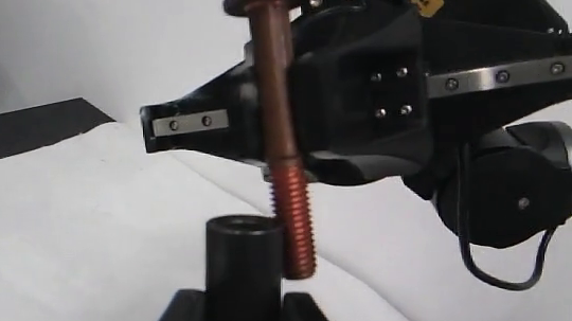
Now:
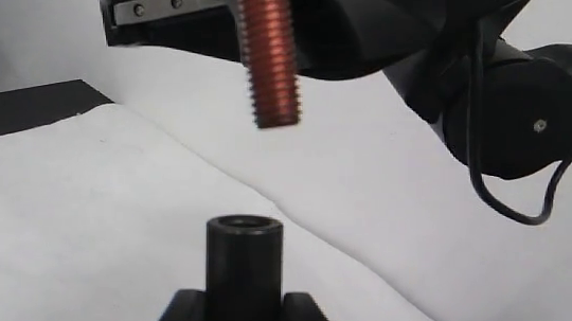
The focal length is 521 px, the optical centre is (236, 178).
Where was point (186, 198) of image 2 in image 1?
[186, 217]
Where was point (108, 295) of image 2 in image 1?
[112, 317]
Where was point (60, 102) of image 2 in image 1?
[62, 122]
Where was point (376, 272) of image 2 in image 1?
[372, 287]
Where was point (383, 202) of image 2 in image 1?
[378, 219]
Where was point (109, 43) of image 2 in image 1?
moved
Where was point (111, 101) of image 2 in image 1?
[112, 119]
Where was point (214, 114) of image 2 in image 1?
hidden
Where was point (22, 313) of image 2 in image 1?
out of view
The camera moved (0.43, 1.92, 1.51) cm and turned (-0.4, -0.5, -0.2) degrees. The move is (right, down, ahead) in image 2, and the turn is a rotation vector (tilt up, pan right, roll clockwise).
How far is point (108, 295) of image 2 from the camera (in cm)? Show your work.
In image 1: (112, 317)
Lens distortion: small
Corrected for the turn = (112, 317) rotated by (0.4, 0.5, 0.2) degrees = (117, 312)
Shift in y = 312 − 295 = 17 px
Pixels from centre = 312 − 178 = 134 px
Depth = (focal length × move down − pixels from centre × move ahead) ÷ shift = (521 × 1.92 − 134 × 1.51) ÷ 17 = (1000.32 − 202.34) ÷ 17 = 797.98 ÷ 17 = 46.9 cm
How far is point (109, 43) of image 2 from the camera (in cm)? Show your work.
In image 1: it moved, so can't triangulate
Depth ≈ 18.5 cm
